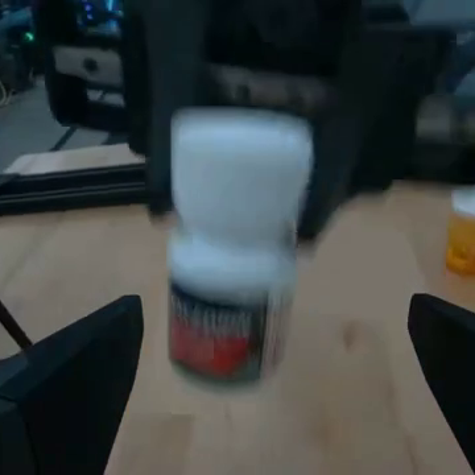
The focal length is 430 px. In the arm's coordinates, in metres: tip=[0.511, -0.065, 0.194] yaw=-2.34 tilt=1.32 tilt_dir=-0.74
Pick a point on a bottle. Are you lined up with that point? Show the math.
Bottle: at (235, 251)
Going straight down, the gripper lands at: (278, 315)
Offset right in the picture ≈ -0.008 m
Offset up in the picture ≈ 0.004 m
Picture right, in the arm's axes = (cos(yaw), sin(yaw)) = (cos(-2.34), sin(-2.34)) = (-0.696, -0.718)
Picture up, in the arm's axes = (-sin(yaw), cos(yaw)) = (0.718, -0.696)
Move = offset right × picture right + offset up × picture up = -0.008 × (-0.696, -0.718) + 0.004 × (0.718, -0.696) = (0.008, 0.003) m
New position = tip + move = (0.511, -0.065) + (0.008, 0.003) = (0.519, -0.062) m
Distance to move = √(0.008² + 0.003²) = 0.009 m
Lined up (within 0.02 m)? 0.009 < 0.02, so yes
